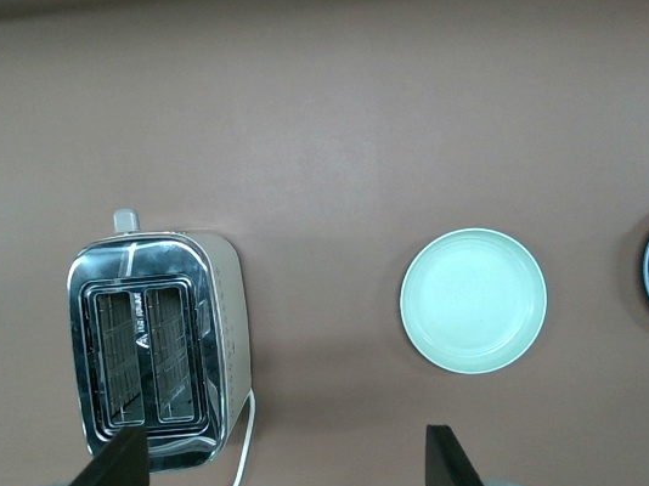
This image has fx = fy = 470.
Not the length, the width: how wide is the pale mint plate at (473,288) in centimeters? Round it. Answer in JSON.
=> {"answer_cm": 20}
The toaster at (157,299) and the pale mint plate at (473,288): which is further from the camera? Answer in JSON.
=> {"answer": "pale mint plate"}
